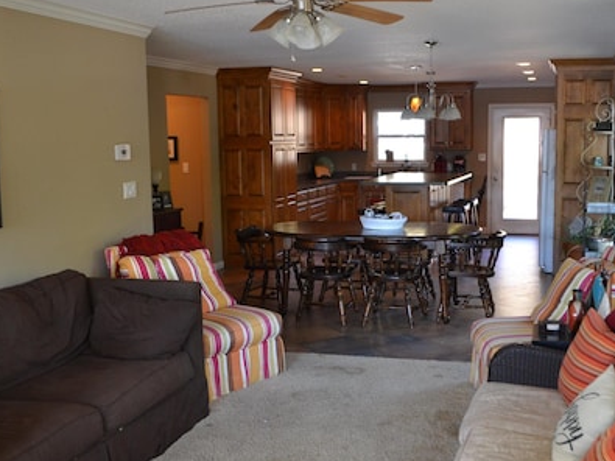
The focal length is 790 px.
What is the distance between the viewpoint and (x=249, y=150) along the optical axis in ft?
29.7

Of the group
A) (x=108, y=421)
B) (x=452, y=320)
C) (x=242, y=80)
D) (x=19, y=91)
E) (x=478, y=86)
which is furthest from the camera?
(x=478, y=86)

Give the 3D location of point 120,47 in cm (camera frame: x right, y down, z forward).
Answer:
(-128, -125, 557)

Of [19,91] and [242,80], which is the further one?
[242,80]

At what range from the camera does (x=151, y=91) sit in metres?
7.88

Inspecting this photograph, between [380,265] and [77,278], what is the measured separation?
3085 mm

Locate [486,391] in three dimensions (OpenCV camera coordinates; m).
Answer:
(0.76, 0.69, 3.32)

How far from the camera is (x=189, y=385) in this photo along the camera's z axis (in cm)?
422

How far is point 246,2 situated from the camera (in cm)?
429

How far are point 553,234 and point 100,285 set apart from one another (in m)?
5.63

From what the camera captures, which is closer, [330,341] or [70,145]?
[70,145]

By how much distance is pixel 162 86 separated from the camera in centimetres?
801

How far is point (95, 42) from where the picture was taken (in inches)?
208

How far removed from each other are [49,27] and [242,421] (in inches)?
102

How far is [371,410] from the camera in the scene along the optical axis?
4434 millimetres

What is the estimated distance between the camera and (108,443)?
3.47 m

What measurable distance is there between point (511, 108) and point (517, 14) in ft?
22.8

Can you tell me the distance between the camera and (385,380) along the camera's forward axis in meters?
4.98

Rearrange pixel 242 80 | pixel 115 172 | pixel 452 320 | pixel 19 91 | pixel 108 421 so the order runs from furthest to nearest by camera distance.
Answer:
pixel 242 80 → pixel 452 320 → pixel 115 172 → pixel 19 91 → pixel 108 421

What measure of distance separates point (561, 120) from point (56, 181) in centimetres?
533

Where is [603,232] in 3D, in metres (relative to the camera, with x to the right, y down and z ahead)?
(2.54, 0.02, 6.64)

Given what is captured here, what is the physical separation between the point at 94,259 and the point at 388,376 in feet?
6.82

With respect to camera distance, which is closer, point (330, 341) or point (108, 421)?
point (108, 421)
